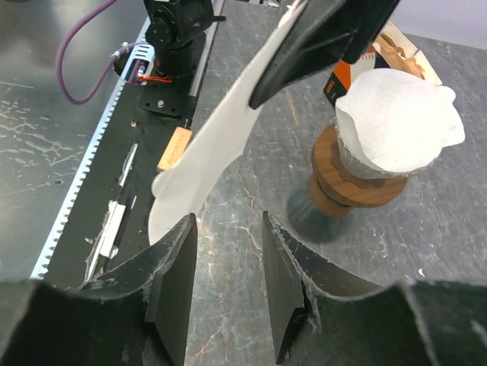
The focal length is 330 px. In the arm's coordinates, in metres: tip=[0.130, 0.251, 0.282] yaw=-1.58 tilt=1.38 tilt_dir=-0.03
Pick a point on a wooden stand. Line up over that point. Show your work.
Wooden stand: pixel (340, 192)
Where the gripper would land: (203, 307)
Error right in the image ≈ 0.122 m
Error up in the image ≈ 0.088 m
Image right, in the arm's axes = (cos(yaw), sin(yaw)) = (cos(-1.58), sin(-1.58)) = (-0.009, -1.000)
Image up, in the arm's axes = (-sin(yaw), cos(yaw)) = (1.000, -0.009)
Move = error right · image right + error up · image up = 0.122 · (-0.009, -1.000) + 0.088 · (1.000, -0.009) = (0.087, -0.123) m
New position = tip + move = (0.130, 0.251) + (0.087, -0.123) = (0.217, 0.128) m
Length of the move = √(0.087² + (-0.123)²) = 0.151 m
Lined up already (within 0.02 m)? 0.151 ≥ 0.02, so no
